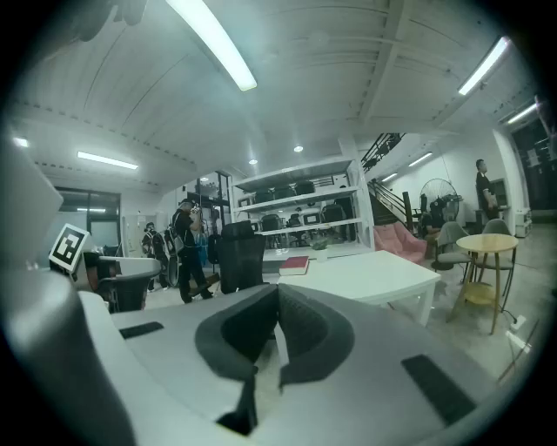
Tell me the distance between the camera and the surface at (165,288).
Roughly 216 centimetres.
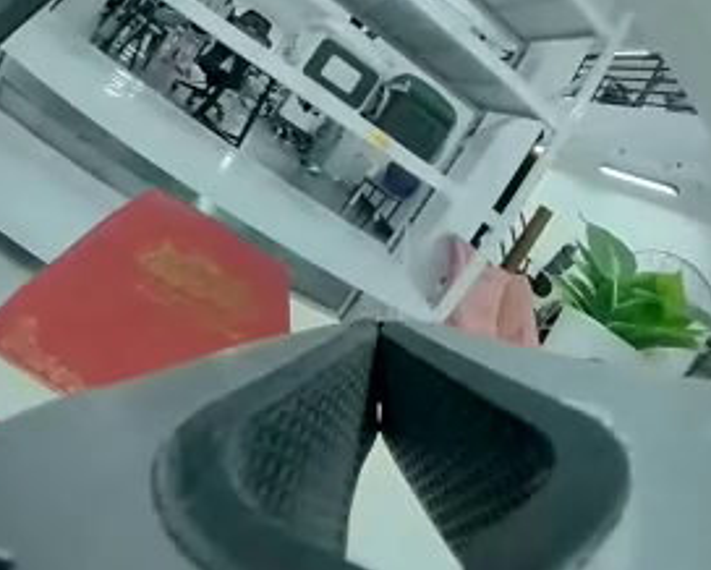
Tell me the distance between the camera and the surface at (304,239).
Roughly 126 centimetres.
